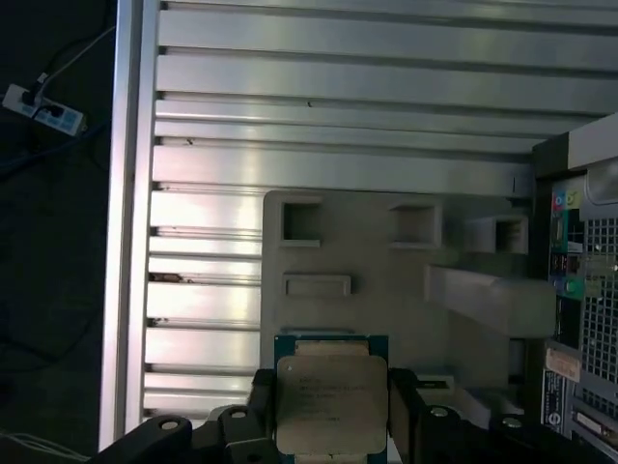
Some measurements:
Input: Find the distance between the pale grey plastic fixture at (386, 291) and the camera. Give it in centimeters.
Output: Around 32.7 centimeters.
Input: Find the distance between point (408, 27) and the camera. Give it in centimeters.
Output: Around 33.4 centimeters.
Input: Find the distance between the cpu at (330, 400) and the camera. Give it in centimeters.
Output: Around 14.6 centimeters.
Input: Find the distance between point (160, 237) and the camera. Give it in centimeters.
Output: Around 33.1 centimeters.
